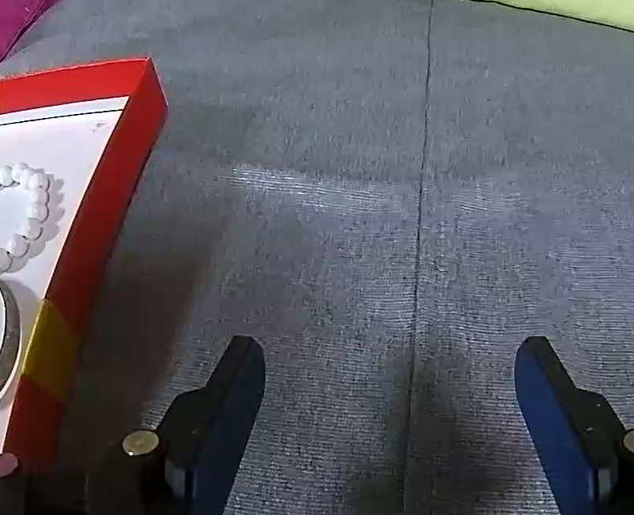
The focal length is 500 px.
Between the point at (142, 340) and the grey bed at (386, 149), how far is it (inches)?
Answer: 5.4
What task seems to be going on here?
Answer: Possibly picking up or placing small items
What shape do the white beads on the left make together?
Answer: The white beads form a curved loop, like part of a ring.
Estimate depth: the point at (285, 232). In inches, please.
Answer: 7.8
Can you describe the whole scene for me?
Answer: A gripper with two dark fingers is open above a grey fabric surface with a seam running down it. On the left is a red-edged box or tray with a white inside, holding a string of white beads and part of a round object. A bit of magenta and a bit of yellow-green show at the top corners.
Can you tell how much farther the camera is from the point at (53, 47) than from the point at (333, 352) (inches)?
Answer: 4.9
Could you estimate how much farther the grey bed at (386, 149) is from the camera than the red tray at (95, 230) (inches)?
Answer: 2.0
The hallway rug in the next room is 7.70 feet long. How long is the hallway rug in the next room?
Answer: The hallway rug is 7.70 feet long.
